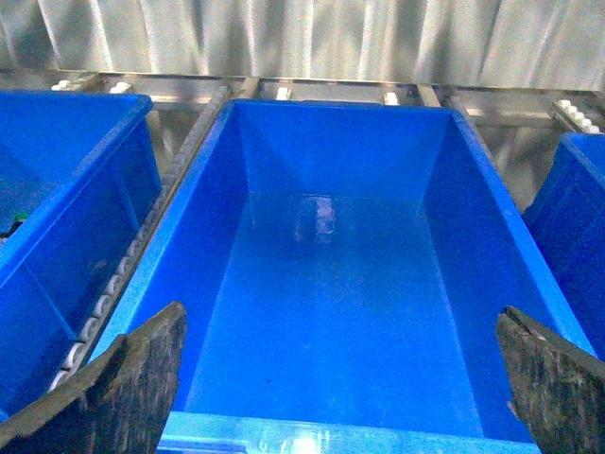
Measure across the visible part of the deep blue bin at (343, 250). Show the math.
Actual span ≈ 36.0 cm
Edges: (135, 272), (554, 280)
Apparent span = √((554 - 135)² + (280 - 272)²) = 419 px
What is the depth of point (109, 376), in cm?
7.1
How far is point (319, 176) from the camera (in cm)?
67.7
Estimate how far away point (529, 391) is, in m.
0.089
